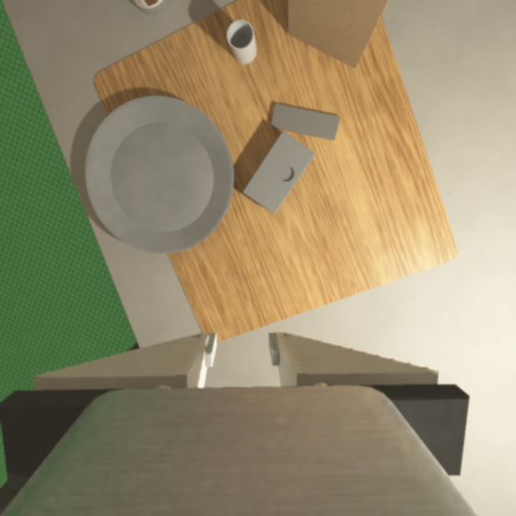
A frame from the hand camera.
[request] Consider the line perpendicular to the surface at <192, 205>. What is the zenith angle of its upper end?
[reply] approx. 0 degrees
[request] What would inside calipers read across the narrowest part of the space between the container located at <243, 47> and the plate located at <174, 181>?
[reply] approx. 0.079 meters
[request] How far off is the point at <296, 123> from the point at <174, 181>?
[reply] approx. 0.181 meters
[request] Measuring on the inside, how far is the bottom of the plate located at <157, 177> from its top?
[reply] approx. 0.012 meters
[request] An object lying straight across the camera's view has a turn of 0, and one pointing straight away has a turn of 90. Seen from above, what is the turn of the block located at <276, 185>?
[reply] approx. 56 degrees
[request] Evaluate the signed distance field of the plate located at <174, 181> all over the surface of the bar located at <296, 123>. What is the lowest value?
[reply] approx. 0.062 meters
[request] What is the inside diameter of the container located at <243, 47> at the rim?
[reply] approx. 0.029 meters
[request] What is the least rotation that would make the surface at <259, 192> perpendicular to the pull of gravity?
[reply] approx. 0 degrees
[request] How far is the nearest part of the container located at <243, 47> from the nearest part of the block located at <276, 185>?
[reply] approx. 0.100 meters
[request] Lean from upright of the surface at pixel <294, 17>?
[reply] approx. 0 degrees
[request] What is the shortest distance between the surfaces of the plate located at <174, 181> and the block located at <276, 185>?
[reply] approx. 0.014 meters
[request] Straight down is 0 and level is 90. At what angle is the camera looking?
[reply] approx. 10 degrees
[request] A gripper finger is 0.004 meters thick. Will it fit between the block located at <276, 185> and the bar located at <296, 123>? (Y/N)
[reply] Y
